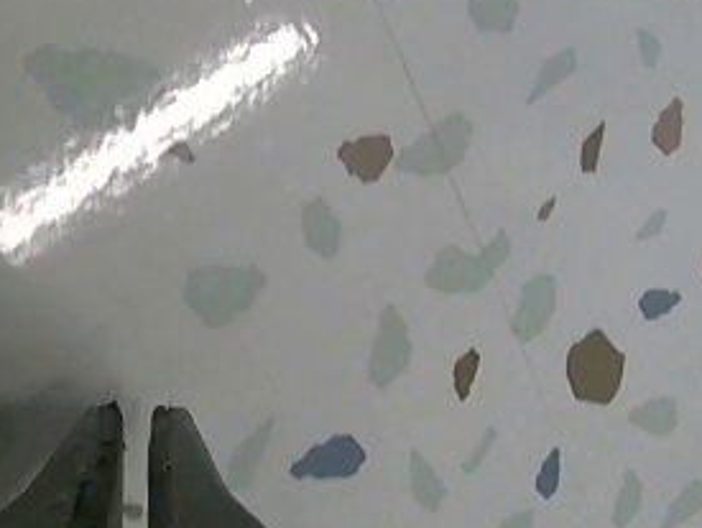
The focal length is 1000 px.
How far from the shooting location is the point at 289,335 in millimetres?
177

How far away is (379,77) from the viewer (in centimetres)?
17.4

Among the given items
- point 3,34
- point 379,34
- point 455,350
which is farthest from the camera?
point 455,350

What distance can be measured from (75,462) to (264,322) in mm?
63

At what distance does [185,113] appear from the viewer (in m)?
0.156

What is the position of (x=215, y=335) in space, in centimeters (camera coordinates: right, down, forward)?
(-2.3, 1.2, 16.9)

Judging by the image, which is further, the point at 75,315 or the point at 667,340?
the point at 667,340

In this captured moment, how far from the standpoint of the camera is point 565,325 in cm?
21.3

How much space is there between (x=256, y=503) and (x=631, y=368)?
9.2 cm

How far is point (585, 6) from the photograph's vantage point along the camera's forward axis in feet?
0.638

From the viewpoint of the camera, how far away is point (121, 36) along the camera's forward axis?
147 millimetres

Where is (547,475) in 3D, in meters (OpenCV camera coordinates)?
(0.041, 0.045, 0.221)

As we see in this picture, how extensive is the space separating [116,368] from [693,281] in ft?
0.435

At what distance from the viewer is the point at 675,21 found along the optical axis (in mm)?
208

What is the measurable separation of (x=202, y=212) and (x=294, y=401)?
0.134 ft

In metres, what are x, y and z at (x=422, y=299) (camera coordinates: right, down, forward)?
(0.013, 0.007, 0.191)

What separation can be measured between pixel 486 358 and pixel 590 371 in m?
0.029

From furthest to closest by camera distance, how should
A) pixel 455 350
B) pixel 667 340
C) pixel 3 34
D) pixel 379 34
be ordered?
pixel 667 340
pixel 455 350
pixel 379 34
pixel 3 34

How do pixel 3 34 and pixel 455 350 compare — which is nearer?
pixel 3 34

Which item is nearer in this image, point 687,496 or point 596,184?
point 596,184

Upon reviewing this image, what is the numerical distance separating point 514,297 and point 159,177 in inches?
3.16

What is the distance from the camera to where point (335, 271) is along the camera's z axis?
0.179m

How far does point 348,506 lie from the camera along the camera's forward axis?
0.635ft
